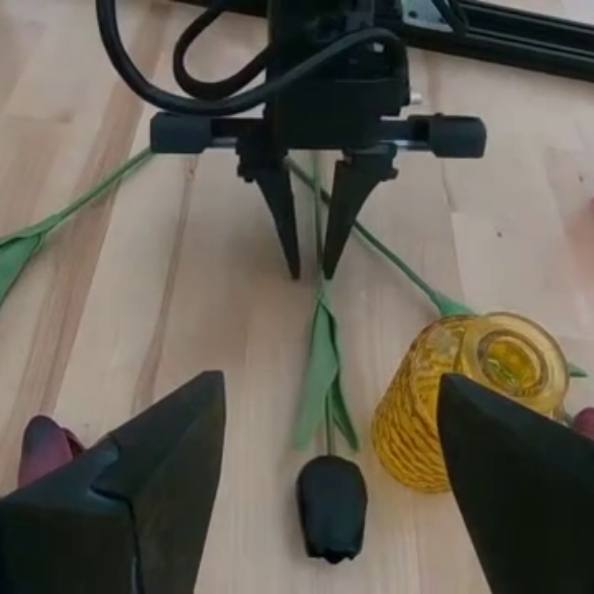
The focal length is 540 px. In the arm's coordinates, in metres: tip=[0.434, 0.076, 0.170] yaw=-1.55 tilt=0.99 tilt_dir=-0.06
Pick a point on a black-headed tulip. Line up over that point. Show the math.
Black-headed tulip: at (332, 497)
Going straight down, the gripper lands at: (263, 553)
Offset right in the image: about 0.030 m
Offset up in the image: about 0.022 m
Image right, in the arm's axes = (cos(yaw), sin(yaw)) = (cos(-1.55), sin(-1.55)) = (0.021, -1.000)
Image up, in the arm's axes = (-sin(yaw), cos(yaw)) = (1.000, 0.021)
Move = offset right * image right + offset up * image up = 0.030 * (0.021, -1.000) + 0.022 * (1.000, 0.021) = (0.023, -0.030) m
Goal = tip + move = (0.434, 0.076) + (0.023, -0.030) = (0.457, 0.046) m
Length of the move = sqrt(0.023^2 + (-0.030)^2) = 0.038 m
Lined up before the move (within 0.02 m)? 0.038 >= 0.02, so no
